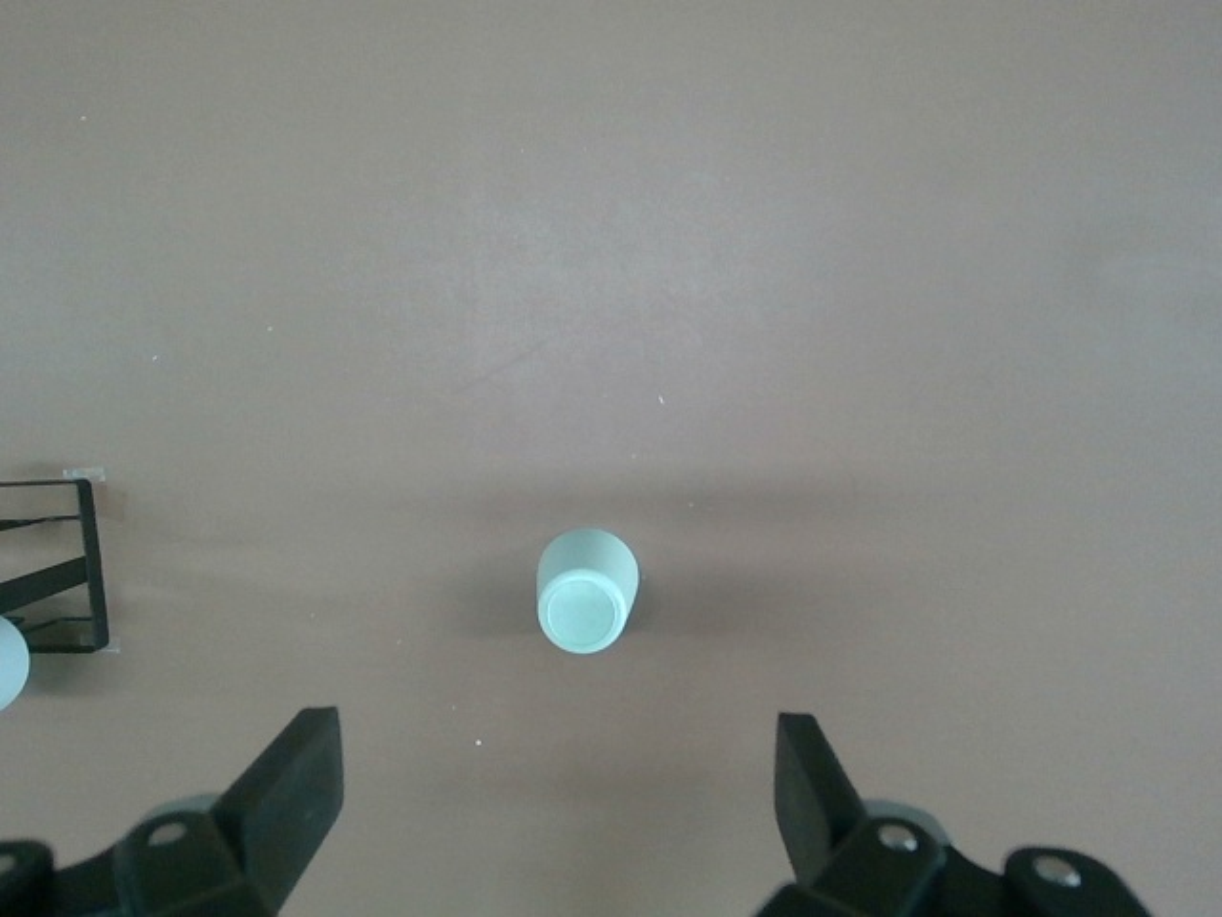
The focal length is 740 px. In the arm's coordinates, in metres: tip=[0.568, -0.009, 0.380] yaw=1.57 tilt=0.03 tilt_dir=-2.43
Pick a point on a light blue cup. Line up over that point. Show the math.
Light blue cup: at (587, 568)
Spot straight below the gripper: (606, 493)
Gap right in the picture ≈ -0.011 m
Gap up in the picture ≈ -0.036 m
Picture right, in the arm's axes = (cos(yaw), sin(yaw)) = (cos(1.57), sin(1.57)) = (0.001, 1.000)
Picture up, in the arm's axes = (-sin(yaw), cos(yaw)) = (-1.000, 0.001)
Move = gap right · picture right + gap up · picture up = -0.011 · (0.001, 1.000) + (-0.036) · (-1.000, 0.001) = (0.036, -0.011) m
New position = tip + move = (0.568, -0.009) + (0.036, -0.011) = (0.604, -0.020) m
Distance to move = √(0.036² + (-0.011)²) = 0.038 m
Lined up before the move (within 0.02 m)? 0.038 ≥ 0.02, so no
